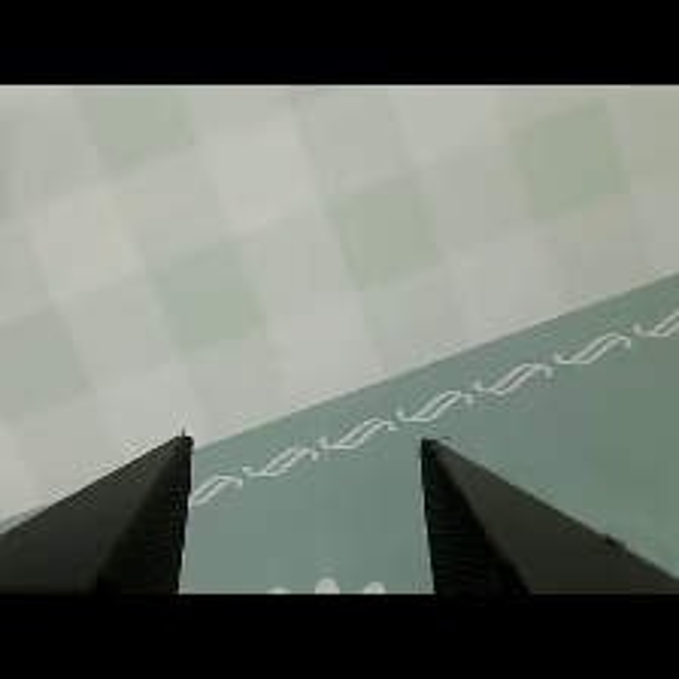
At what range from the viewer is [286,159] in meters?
0.287

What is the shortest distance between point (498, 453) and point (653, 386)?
70mm

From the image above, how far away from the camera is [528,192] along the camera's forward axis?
28.9 centimetres

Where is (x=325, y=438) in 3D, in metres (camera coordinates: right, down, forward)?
(0.004, 0.036, 0.305)

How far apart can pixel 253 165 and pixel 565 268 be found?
13.2cm

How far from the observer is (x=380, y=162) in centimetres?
28.7

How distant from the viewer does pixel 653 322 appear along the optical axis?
299 millimetres

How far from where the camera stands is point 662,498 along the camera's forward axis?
0.311 meters

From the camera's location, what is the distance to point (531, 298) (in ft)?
0.973

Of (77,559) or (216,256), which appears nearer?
(77,559)

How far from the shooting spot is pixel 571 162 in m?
0.288

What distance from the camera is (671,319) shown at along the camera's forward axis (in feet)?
0.980

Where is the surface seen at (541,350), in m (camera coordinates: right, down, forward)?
(0.093, 0.000, 0.300)

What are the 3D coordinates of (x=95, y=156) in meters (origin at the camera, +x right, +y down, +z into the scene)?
(-0.087, -0.077, 0.286)

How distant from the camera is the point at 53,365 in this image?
0.983 ft

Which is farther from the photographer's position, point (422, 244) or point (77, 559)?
point (422, 244)

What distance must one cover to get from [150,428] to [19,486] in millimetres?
61

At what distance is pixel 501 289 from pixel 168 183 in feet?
0.460

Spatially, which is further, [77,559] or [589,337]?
[589,337]

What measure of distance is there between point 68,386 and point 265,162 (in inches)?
4.81

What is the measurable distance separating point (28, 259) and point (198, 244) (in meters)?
0.069
